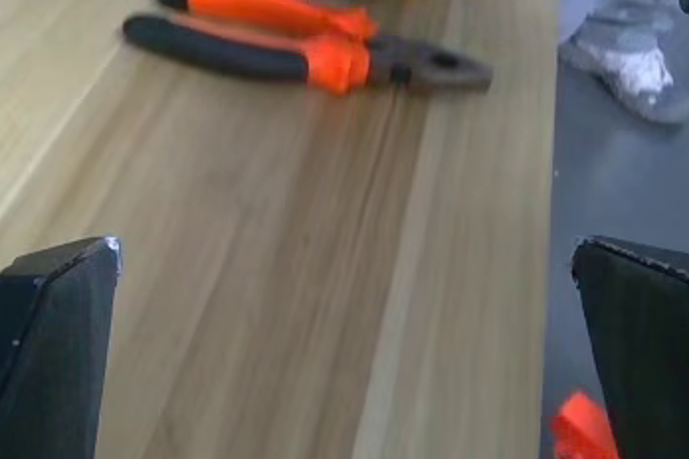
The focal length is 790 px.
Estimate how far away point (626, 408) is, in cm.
9.1
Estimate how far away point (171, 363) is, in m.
0.257
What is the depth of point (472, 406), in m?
0.256
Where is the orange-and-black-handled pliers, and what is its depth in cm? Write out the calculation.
Position in the image: (309, 44)
Edge pixels: (182, 13), (485, 88)
Span in pixels = √((485 - 182)² + (88 - 13)²) = 312 px
True span ≈ 14.7 cm
Distance = focal length × true span / span in pixels = 790 × 14.7 / 312 = 37.2 cm
